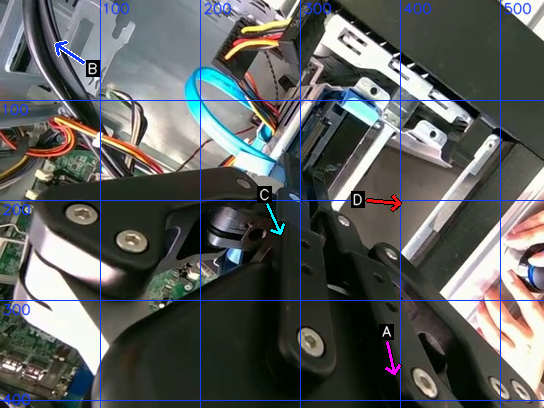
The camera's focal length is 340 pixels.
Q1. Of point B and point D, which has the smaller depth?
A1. Point B.

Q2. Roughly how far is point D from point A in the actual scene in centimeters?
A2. 17.6 cm.

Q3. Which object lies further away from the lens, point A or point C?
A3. Point C.

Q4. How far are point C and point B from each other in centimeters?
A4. 15.9 cm.

